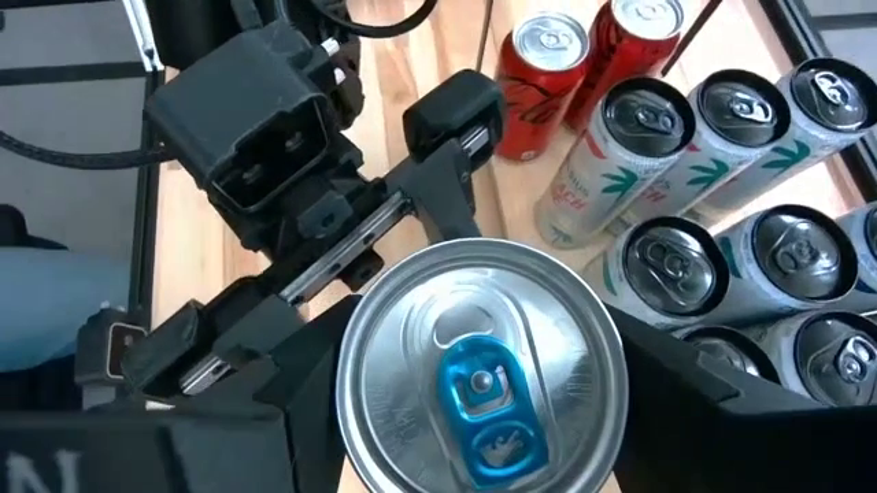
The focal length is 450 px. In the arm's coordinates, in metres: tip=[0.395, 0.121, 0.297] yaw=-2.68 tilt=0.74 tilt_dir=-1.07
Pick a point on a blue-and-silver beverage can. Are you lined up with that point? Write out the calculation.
Blue-and-silver beverage can: at (483, 385)
Spot straight below the gripper: (476, 320)
Gap right in the image ≈ -0.001 m
Gap up in the image ≈ -0.017 m
Image right, in the arm's axes = (cos(yaw), sin(yaw)) = (cos(-2.68), sin(-2.68)) = (-0.895, -0.445)
Image up, in the arm's axes = (-sin(yaw), cos(yaw)) = (0.445, -0.895)
Move = gap right × image right + gap up × image up = -0.001 × (-0.895, -0.445) + (-0.017) × (0.445, -0.895) = (-0.007, 0.016) m
Target = tip + move = (0.395, 0.121) + (-0.007, 0.016) = (0.388, 0.137) m
Distance to move = √((-0.007)² + 0.016²) = 0.017 m
Lined up (within 0.02 m)? 0.017 < 0.02, so yes
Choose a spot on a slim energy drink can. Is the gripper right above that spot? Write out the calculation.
Slim energy drink can: at (635, 141)
Spot straight below the gripper: (476, 320)
Gap right in the image ≈ 0.098 m
Gap up in the image ≈ 0.123 m
Image right, in the arm's axes = (cos(yaw), sin(yaw)) = (cos(-2.68), sin(-2.68)) = (-0.895, -0.445)
Image up, in the arm's axes = (-sin(yaw), cos(yaw)) = (0.445, -0.895)
Move = gap right × image right + gap up × image up = 0.098 × (-0.895, -0.445) + 0.123 × (0.445, -0.895) = (-0.033, -0.154) m
Target = tip + move = (0.395, 0.121) + (-0.033, -0.154) = (0.362, -0.033) m
Distance to move = √((-0.033)² + (-0.154)²) = 0.157 m
Lined up (within 0.02 m)? 0.157 ≥ 0.02, so no
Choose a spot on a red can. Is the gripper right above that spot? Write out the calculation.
Red can: at (540, 69)
Spot straight below the gripper: (476, 320)
Gap right in the image ≈ 0.056 m
Gap up in the image ≈ 0.201 m
Image right, in the arm's axes = (cos(yaw), sin(yaw)) = (cos(-2.68), sin(-2.68)) = (-0.895, -0.445)
Image up, in the arm's axes = (-sin(yaw), cos(yaw)) = (0.445, -0.895)
Move = gap right × image right + gap up × image up = 0.056 × (-0.895, -0.445) + 0.201 × (0.445, -0.895) = (0.039, -0.205) m
Target = tip + move = (0.395, 0.121) + (0.039, -0.205) = (0.434, -0.084) m
Distance to move = √(0.039² + (-0.205)²) = 0.209 m
Lined up (within 0.02 m)? 0.209 ≥ 0.02, so no
